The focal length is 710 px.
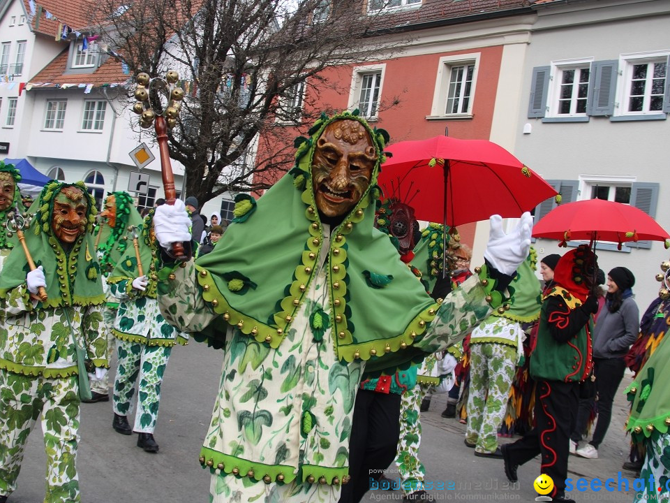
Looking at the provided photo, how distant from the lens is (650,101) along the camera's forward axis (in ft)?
48.8

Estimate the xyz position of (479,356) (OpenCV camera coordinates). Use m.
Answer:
(1.47, 1.07, 7.28)

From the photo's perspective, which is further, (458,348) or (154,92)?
(458,348)

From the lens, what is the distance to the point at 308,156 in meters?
3.06

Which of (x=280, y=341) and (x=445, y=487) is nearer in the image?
(x=280, y=341)

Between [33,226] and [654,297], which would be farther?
[654,297]

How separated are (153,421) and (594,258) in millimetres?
3864

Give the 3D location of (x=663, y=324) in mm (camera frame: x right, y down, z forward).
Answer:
(3344, 743, 7347)

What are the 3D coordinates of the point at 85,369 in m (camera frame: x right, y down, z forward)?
(-1.66, 0.78, 4.71)

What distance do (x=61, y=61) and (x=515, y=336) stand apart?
32286mm

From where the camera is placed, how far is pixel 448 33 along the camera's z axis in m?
18.4

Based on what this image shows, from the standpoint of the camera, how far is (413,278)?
3249mm

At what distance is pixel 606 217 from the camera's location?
19.7 ft

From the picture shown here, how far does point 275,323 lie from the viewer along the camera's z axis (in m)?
2.87

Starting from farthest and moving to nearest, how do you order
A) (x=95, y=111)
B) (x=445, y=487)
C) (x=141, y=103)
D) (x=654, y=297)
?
1. (x=95, y=111)
2. (x=654, y=297)
3. (x=445, y=487)
4. (x=141, y=103)

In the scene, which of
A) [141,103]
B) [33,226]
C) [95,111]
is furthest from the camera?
[95,111]

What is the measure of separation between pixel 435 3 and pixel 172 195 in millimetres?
17776

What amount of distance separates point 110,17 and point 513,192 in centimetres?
1340

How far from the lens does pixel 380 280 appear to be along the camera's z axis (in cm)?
310

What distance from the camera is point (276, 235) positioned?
2.98m

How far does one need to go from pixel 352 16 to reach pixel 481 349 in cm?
1070

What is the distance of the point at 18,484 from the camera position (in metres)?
5.00

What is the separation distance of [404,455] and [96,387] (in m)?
3.79
